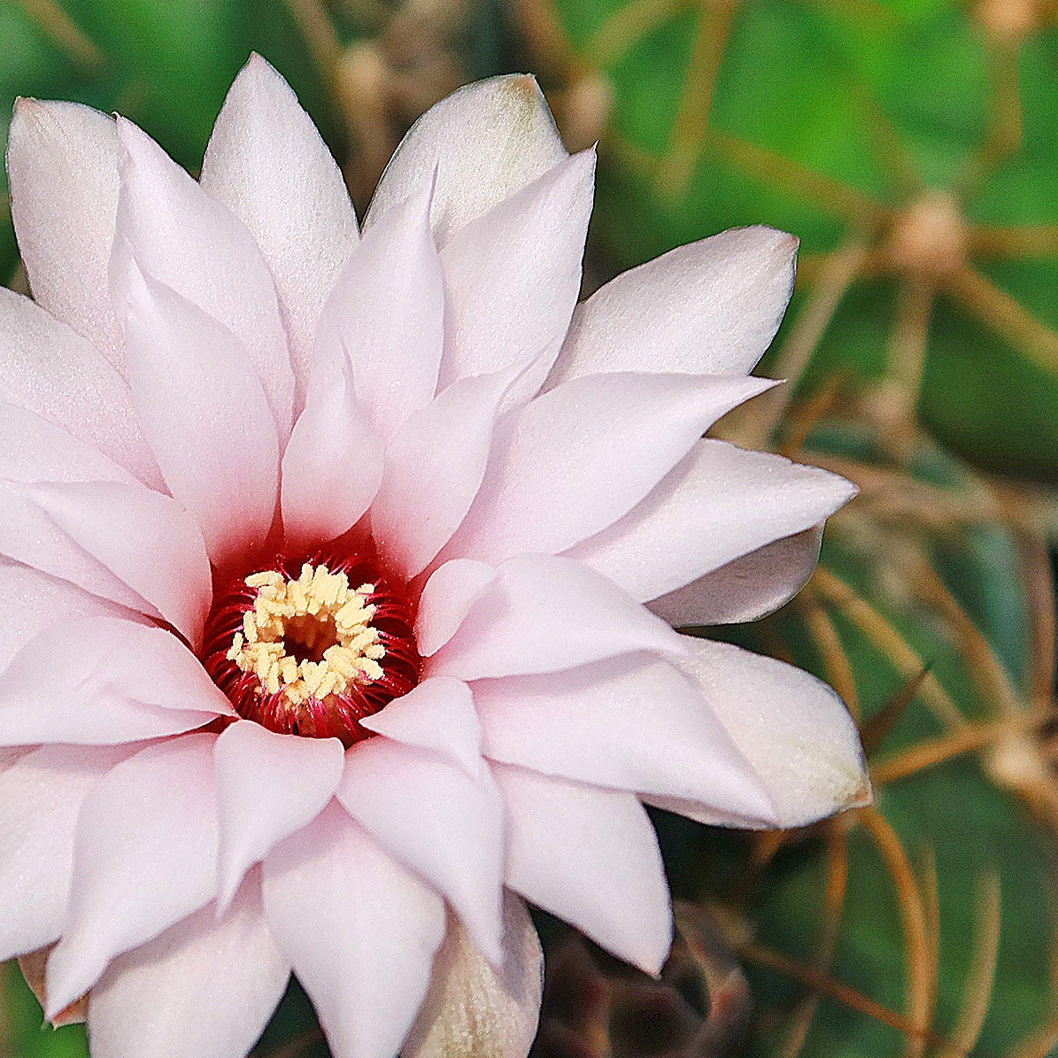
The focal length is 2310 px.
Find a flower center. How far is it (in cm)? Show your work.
Position in the image: (312, 646)
Opposite edges: (204, 645), (415, 646)
Span in the image = √((415 - 204)² + (646 - 645)²) = 211 px
Physical span ≈ 1.2 cm
Depth = focal length × physical span / span in the image = 2310 × 1.2 / 211 = 13.1 cm
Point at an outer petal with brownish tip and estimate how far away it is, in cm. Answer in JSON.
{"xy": [479, 1015], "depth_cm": 10.7}
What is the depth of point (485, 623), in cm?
11.1
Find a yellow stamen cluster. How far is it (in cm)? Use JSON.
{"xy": [307, 634], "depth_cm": 12.9}
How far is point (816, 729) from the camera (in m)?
0.107
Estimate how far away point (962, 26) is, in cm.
14.4
